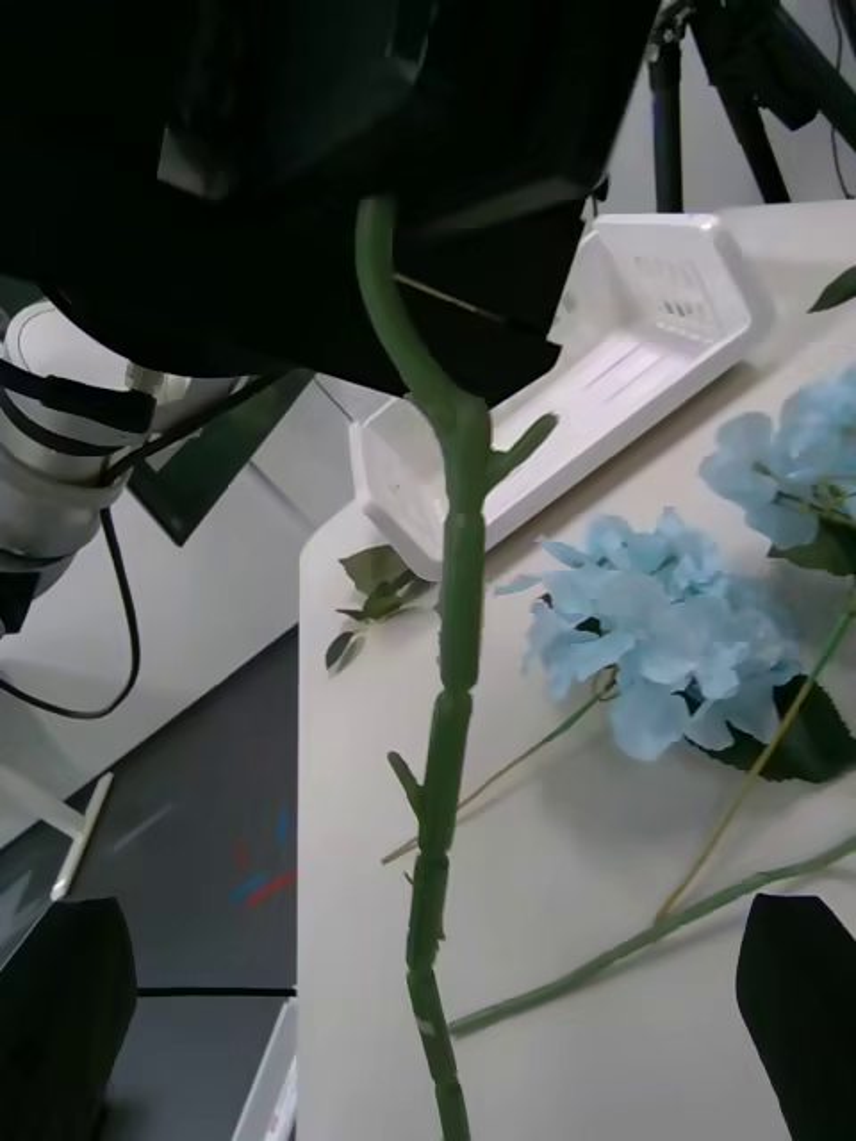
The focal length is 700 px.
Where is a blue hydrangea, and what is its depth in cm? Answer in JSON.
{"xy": [676, 644], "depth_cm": 32.3}
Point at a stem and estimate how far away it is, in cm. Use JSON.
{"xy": [717, 901], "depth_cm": 30.1}
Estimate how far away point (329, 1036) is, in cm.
38.8
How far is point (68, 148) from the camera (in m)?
0.088
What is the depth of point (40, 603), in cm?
238.5
